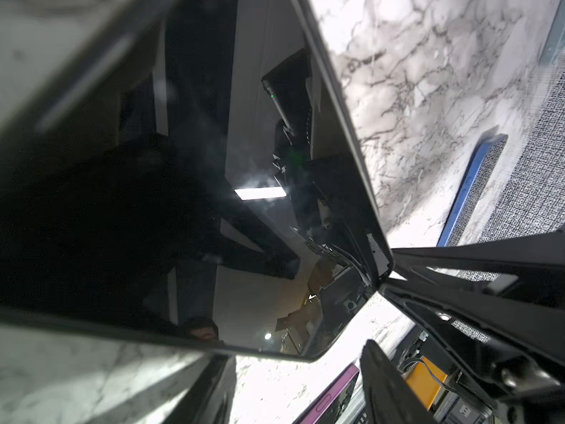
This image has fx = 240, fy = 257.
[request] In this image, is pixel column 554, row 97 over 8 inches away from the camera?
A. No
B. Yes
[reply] B. Yes
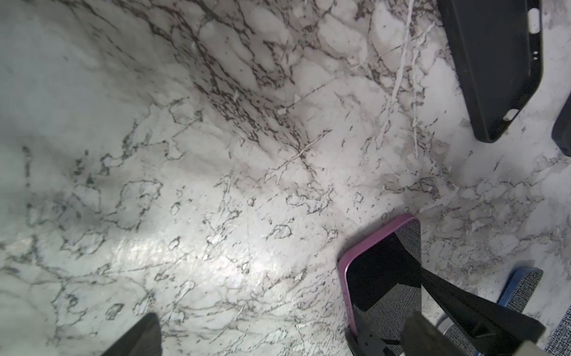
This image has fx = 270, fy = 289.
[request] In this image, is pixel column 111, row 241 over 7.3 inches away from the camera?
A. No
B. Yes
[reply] A. No
